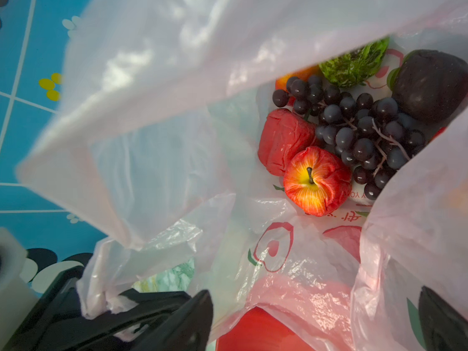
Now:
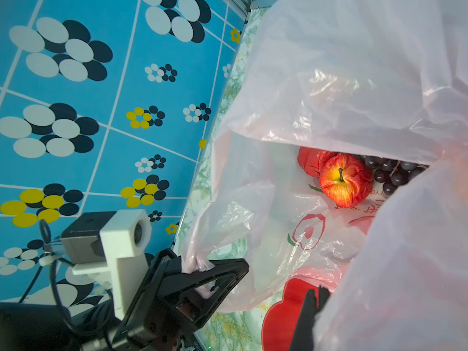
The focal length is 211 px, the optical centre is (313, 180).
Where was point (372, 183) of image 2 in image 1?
[350, 185]
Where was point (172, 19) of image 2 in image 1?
out of view
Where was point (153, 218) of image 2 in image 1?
hidden
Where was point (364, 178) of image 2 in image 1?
[340, 178]
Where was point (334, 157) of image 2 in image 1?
[302, 153]
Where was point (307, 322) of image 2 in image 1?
on the gripper
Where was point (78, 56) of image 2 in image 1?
out of view
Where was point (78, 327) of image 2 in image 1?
out of view
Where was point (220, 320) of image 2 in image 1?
hidden
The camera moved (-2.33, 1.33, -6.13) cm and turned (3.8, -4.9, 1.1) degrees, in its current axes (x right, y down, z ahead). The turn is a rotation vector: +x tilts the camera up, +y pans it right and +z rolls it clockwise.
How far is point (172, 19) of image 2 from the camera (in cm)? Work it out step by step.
In image 1: out of view, so can't triangulate
Estimated depth ≈ 47.7 cm
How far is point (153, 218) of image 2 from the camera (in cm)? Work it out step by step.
In image 1: hidden, so can't triangulate
Estimated depth ≈ 58.0 cm
